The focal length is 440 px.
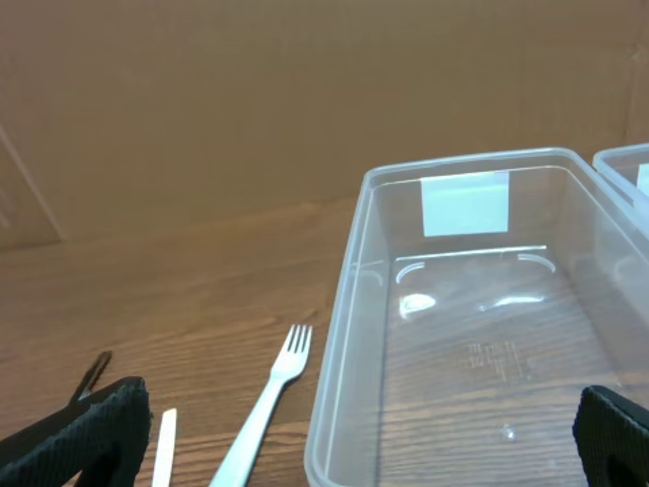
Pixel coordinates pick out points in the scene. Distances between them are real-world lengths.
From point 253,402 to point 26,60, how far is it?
0.514 metres

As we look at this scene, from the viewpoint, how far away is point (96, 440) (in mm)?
81

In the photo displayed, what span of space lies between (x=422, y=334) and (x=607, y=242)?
158 millimetres

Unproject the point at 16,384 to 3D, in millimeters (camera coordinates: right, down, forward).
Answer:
(-265, 123, 404)

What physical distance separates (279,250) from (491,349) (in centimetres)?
27.9

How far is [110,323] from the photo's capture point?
0.460 m

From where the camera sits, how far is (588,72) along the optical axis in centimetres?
52.9

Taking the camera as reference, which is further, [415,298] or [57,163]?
[57,163]

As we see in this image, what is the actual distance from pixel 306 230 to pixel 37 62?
1.258 feet

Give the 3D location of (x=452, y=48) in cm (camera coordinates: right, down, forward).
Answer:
(15.6, -23.9, 52.3)

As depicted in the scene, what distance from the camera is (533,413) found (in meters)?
0.267

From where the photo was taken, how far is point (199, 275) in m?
0.509

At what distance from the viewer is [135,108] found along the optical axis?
58.3 cm

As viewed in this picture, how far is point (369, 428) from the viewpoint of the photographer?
10.55 inches

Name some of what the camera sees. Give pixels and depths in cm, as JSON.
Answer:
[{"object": "slim dark handle", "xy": [95, 372], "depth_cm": 39.3}]

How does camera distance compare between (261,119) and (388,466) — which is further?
(261,119)

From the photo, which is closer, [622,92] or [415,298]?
[415,298]

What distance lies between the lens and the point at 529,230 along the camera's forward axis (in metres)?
0.394
